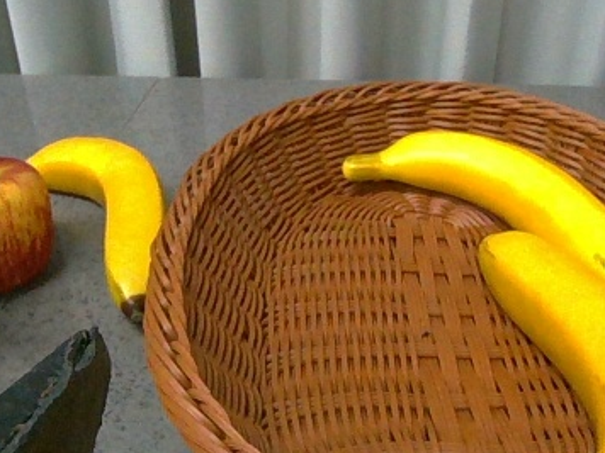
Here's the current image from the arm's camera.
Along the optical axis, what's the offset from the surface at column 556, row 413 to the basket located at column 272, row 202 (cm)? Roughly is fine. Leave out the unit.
11

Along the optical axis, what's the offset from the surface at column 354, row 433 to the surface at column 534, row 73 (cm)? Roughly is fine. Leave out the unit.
38

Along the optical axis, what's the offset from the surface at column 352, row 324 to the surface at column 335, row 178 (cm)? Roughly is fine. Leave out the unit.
10

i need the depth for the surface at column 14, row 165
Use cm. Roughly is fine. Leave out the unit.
37

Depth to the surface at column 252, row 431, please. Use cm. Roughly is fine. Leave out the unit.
26

